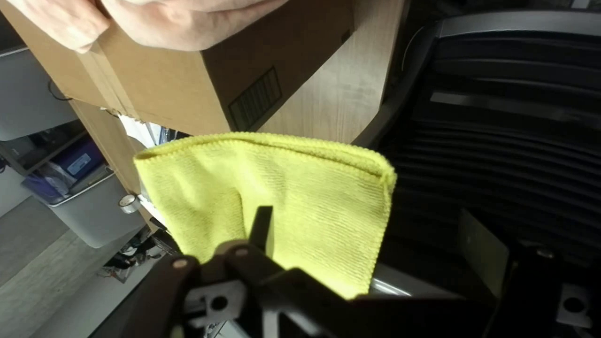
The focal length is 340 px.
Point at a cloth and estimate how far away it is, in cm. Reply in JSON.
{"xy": [213, 176], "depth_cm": 21.9}
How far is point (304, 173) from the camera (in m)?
0.20
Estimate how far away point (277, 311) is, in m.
0.09
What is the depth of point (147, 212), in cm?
183.3
